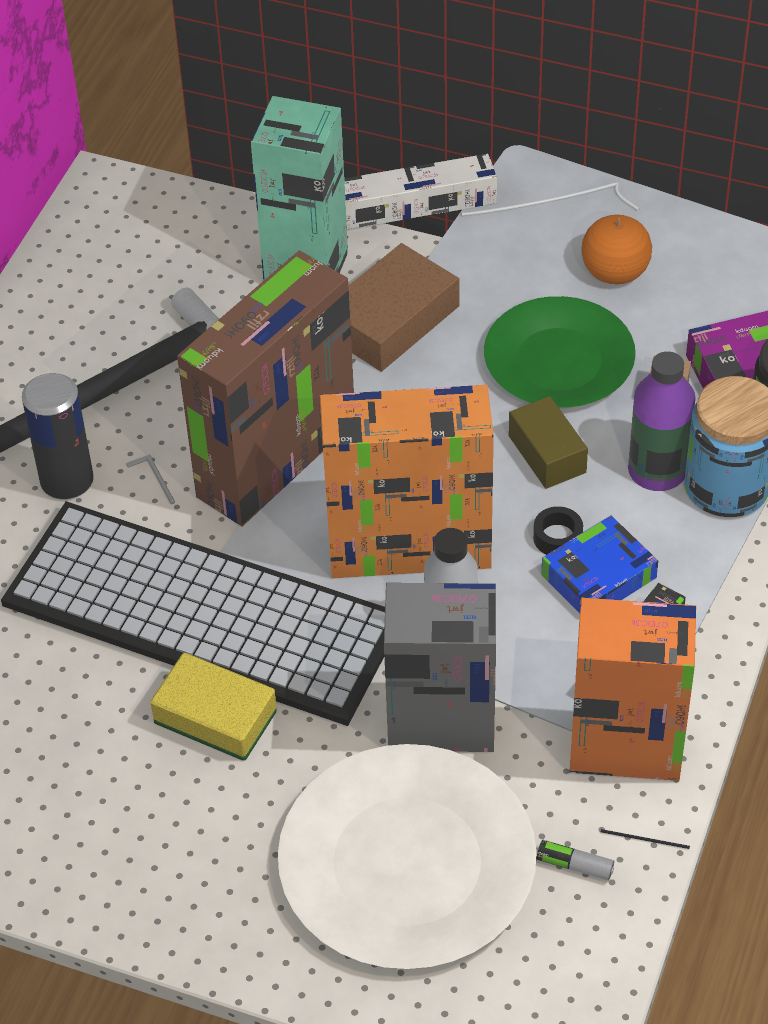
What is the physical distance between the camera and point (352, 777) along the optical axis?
2.114 metres

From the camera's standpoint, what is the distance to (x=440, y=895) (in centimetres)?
204.7

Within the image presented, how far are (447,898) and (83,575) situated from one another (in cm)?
48.3

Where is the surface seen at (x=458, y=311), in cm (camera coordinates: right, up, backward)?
(7.8, 20.9, -248.3)

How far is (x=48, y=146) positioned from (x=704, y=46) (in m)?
0.726

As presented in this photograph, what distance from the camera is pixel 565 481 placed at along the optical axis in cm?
233.5

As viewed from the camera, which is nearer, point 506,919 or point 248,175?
point 506,919

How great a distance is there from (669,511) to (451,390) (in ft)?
0.945

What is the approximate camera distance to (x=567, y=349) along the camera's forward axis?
2440mm

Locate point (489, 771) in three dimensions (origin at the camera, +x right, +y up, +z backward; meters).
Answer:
(0.093, -0.230, -2.109)

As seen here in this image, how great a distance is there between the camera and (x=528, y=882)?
2038 millimetres

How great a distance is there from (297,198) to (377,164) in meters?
0.556

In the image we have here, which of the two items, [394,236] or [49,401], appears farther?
[394,236]

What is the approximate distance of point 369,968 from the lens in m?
2.009

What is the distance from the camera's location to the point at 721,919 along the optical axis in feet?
8.978

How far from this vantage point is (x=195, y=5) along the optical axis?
2.844 metres

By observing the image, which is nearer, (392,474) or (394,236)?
(392,474)
